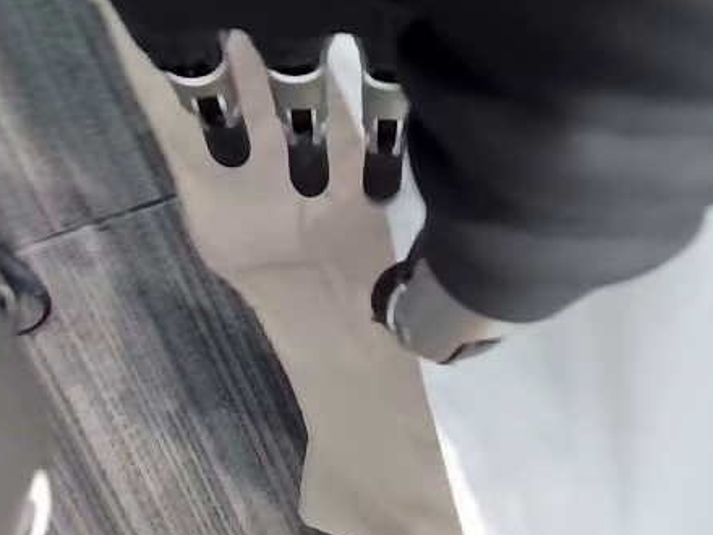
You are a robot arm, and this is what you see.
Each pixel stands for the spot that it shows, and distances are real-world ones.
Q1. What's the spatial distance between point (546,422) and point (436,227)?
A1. 14.6 centimeters

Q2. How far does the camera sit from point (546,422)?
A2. 18.8 centimeters

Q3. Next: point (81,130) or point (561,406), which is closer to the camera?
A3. Point (561,406)

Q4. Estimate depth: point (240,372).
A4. 53.9 centimeters

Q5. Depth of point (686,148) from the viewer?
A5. 4.9 centimeters

